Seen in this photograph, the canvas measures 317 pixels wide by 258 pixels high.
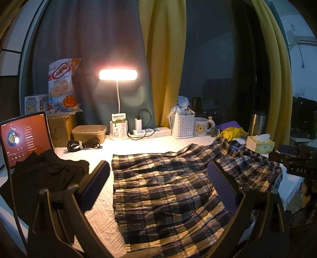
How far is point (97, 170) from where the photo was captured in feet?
0.27

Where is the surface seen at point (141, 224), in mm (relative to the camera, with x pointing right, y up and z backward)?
(-29, -164, -158)

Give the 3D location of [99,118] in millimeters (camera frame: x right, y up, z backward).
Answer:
(-305, 50, -569)

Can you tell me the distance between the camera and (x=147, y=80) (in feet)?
1.69

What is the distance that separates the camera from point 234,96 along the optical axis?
1.02 metres

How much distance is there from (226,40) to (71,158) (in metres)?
1.46

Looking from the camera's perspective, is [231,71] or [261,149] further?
[231,71]

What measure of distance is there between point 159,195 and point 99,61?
1.869 feet

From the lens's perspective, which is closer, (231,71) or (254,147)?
(254,147)

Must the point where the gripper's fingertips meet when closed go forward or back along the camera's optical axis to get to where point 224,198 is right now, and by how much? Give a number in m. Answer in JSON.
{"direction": "back", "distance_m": 0.062}

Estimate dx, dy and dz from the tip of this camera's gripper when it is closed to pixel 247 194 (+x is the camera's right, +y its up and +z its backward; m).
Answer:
(0.055, -0.006, 0.078)

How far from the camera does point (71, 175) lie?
9.60 inches

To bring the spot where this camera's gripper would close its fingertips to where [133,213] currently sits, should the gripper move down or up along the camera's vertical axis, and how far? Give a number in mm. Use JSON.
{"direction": "down", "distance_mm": 115}

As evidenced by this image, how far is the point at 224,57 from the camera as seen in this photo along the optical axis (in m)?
0.89

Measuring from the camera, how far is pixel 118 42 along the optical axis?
42.7 cm

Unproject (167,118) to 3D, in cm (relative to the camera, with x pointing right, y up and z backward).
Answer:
(4.7, 5.2, -64.8)

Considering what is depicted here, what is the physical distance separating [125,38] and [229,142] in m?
0.63

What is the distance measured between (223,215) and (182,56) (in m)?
0.62

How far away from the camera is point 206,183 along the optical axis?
0.25m

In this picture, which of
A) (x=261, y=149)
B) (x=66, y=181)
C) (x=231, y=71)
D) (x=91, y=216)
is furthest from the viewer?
(x=231, y=71)

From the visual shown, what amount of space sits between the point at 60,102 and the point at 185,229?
2.081 ft

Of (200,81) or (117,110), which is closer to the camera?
(117,110)

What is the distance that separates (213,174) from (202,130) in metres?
0.55

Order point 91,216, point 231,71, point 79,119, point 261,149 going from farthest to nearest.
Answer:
point 231,71 > point 79,119 > point 261,149 > point 91,216

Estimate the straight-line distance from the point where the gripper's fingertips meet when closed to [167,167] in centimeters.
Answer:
22.9

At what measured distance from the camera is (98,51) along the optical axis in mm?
429

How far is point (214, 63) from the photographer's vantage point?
2.955 feet
